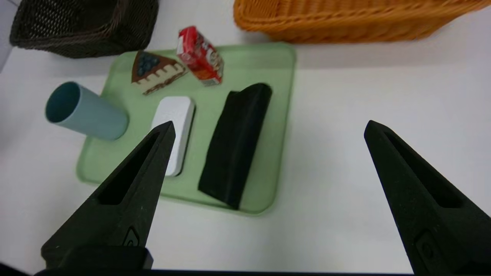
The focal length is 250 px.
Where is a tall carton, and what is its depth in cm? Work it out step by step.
Location: (200, 60)
Endpoints: (179, 32), (221, 80)
Span in the image = sqrt((221 - 179)^2 + (80 - 32)^2) = 64 px
True span: about 9.8 cm
Distance = focal length * true span / span in the image = 250 * 9.8 / 64 = 38.3 cm
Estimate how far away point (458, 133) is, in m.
0.290
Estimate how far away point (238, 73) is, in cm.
41.3
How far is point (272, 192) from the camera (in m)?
0.336
